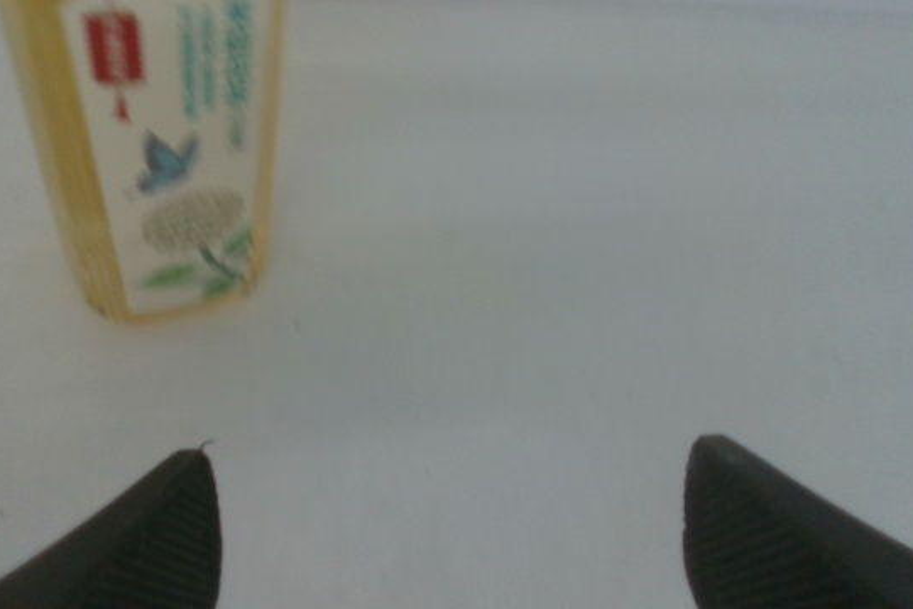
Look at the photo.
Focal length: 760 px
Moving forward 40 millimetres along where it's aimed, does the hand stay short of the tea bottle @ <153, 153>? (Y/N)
Y
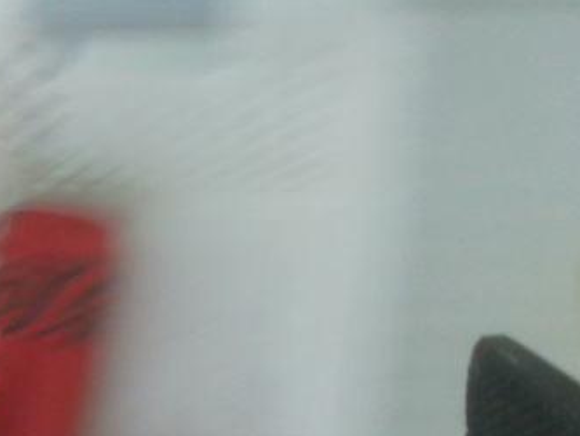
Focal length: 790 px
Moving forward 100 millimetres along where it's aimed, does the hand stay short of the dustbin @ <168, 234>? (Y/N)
Y
